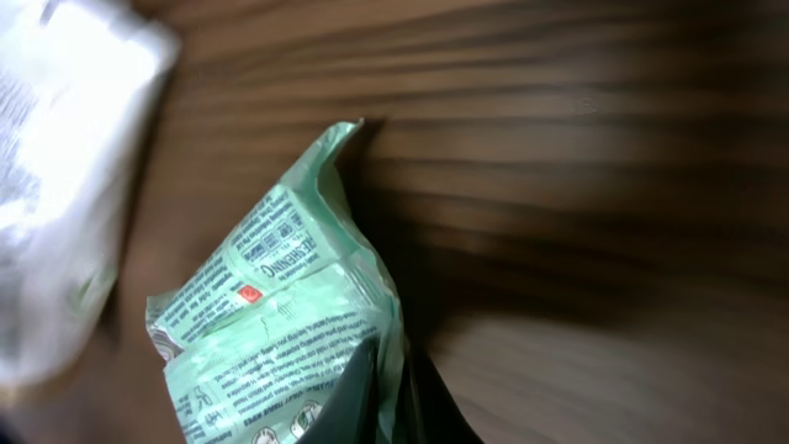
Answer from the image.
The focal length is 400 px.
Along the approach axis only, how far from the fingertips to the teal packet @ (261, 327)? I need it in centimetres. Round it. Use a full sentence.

The forward offset of the teal packet @ (261, 327) from the gripper's fingertips along the gripper's pointing direction is 1 centimetre.

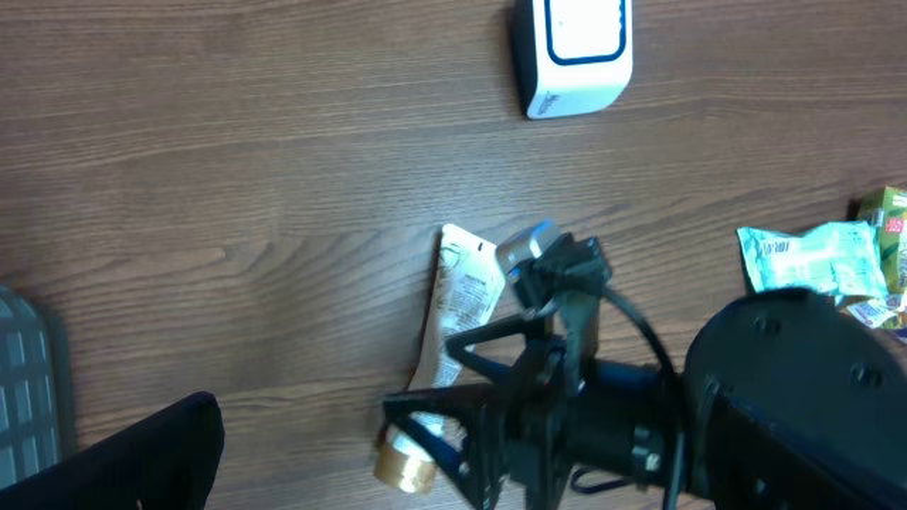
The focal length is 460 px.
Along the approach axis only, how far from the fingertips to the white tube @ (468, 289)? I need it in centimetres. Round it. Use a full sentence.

The forward offset of the white tube @ (468, 289) from the gripper's fingertips along the gripper's pointing direction is 27 centimetres.

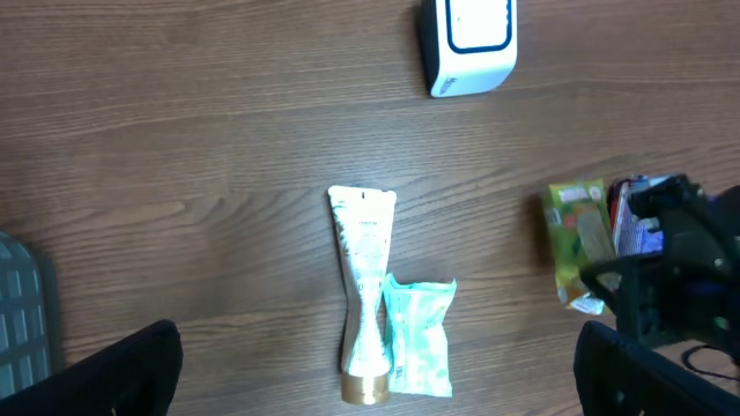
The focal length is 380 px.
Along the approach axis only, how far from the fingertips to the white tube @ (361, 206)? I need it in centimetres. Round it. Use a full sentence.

The forward offset of the white tube @ (361, 206) from the gripper's fingertips along the gripper's pointing direction is 28 centimetres.

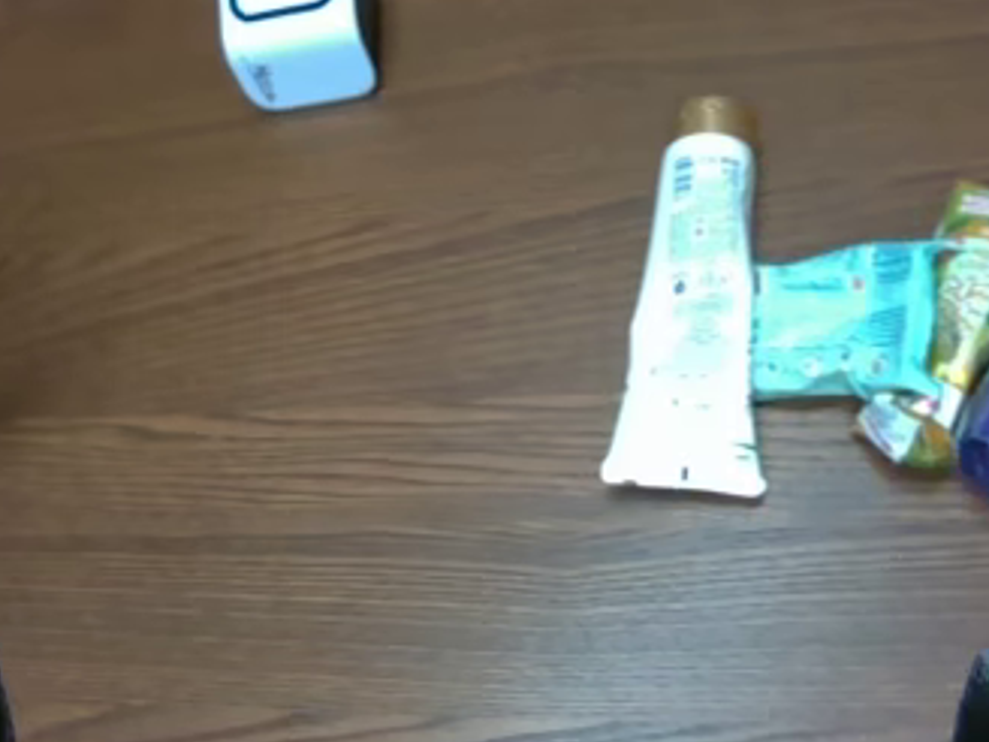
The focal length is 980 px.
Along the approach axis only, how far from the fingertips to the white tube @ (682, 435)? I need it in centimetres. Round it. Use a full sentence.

The forward offset of the white tube @ (682, 435) from the gripper's fingertips along the gripper's pointing direction is 34 centimetres.

